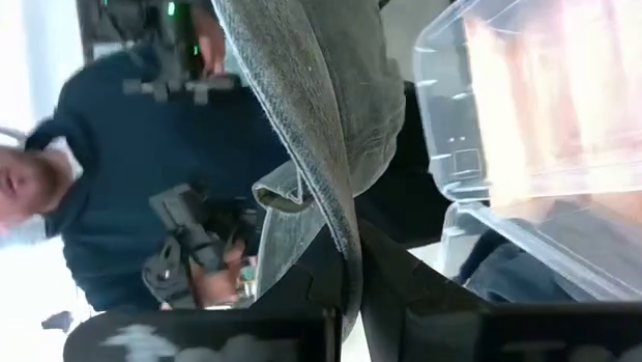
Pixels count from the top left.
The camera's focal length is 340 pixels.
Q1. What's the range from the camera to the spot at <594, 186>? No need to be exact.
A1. 14 inches

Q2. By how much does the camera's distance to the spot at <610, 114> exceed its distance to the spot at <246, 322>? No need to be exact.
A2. 12 inches

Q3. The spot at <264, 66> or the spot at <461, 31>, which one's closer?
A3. The spot at <264, 66>

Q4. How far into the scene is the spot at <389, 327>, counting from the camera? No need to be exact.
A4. 3 inches

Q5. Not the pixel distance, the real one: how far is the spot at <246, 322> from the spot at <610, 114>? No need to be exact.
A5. 17 inches

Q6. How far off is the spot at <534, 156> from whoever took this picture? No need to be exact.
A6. 17 inches

